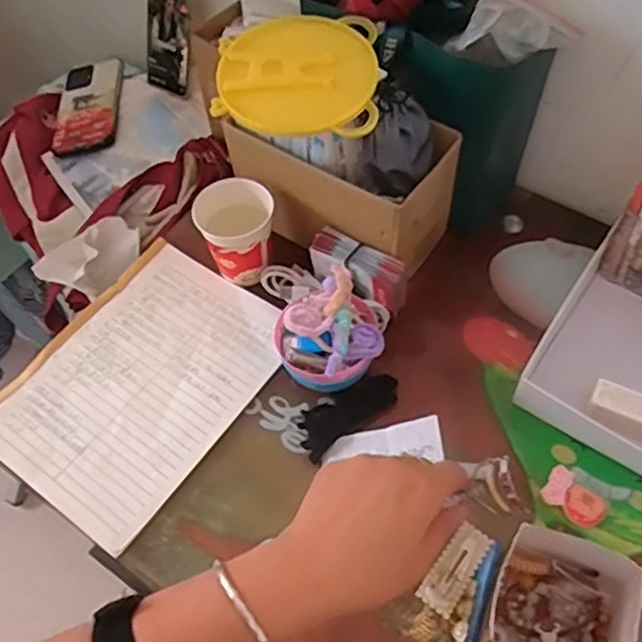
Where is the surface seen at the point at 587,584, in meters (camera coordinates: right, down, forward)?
(0.187, 0.185, 0.467)

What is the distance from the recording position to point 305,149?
0.574 m

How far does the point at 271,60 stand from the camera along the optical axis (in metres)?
0.555

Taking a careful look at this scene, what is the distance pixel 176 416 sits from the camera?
1.915ft

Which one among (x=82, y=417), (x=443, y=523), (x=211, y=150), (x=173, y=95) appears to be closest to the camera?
(x=443, y=523)

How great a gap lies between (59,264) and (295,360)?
0.347 metres

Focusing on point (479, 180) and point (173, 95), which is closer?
point (479, 180)

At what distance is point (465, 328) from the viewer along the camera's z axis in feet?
2.054

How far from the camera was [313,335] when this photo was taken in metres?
0.544

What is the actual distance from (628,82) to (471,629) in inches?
17.97

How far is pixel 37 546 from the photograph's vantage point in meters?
1.211

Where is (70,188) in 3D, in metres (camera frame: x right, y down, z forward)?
(-0.294, -0.156, 0.784)

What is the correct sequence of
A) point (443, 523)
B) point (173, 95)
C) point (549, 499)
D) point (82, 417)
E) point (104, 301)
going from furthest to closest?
point (173, 95) → point (104, 301) → point (82, 417) → point (549, 499) → point (443, 523)

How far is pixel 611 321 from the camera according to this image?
61.9 centimetres

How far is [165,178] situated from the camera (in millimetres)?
748

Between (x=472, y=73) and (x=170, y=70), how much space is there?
1.345 feet

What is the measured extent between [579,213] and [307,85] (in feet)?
1.044

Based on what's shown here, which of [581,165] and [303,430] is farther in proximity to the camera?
[581,165]

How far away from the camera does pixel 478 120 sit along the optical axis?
0.600 meters

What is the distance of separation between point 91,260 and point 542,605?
0.550 m

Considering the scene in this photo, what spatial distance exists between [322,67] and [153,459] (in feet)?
1.164

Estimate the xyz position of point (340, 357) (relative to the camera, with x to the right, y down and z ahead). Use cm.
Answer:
(1.5, 2.9, 53.2)

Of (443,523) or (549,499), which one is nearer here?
(443,523)
